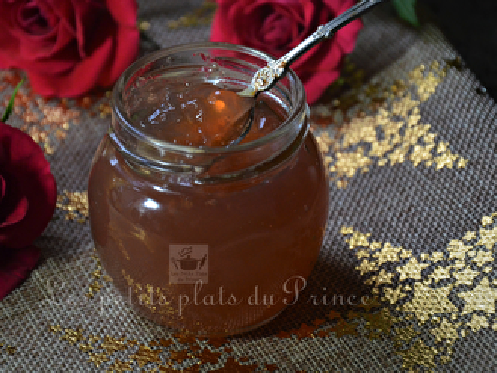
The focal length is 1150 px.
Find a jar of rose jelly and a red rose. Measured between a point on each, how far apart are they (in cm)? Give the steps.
Jar of rose jelly: at (206, 192), depth ≈ 32.2 cm
Red rose: at (50, 11), depth ≈ 43.1 cm
Difference in the image plane ≈ 8.5 cm
Depth difference = 43.1 − 32.2 = 10.9 cm
Total distance = √(difference in the image plane² + depth difference²) = √(8.5² + 10.9²) = 13.8 cm
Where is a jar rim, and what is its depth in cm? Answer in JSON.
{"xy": [201, 151], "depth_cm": 31.5}
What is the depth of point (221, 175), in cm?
32.0
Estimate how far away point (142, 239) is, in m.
0.328
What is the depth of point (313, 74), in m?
0.437
